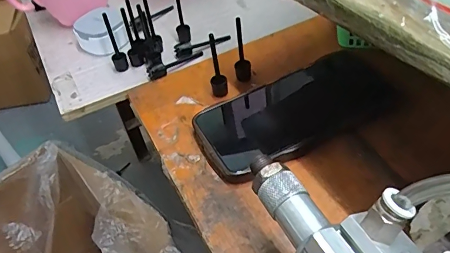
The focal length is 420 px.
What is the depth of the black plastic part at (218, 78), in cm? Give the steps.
Edge pixels: (208, 34), (224, 96)
Physical size: about 5.6 cm
Size in the image = sqrt((224 - 208)^2 + (96 - 34)^2) = 64 px
Depth = focal length * physical size / size in the image = 420 * 5.6 / 64 = 36.8 cm
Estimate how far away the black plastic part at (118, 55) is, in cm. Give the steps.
Edge pixels: (102, 14), (125, 70)
Physical size: about 6.1 cm
Size in the image = sqrt((125 - 102)^2 + (70 - 14)^2) = 61 px
Depth = focal length * physical size / size in the image = 420 * 6.1 / 61 = 42.0 cm
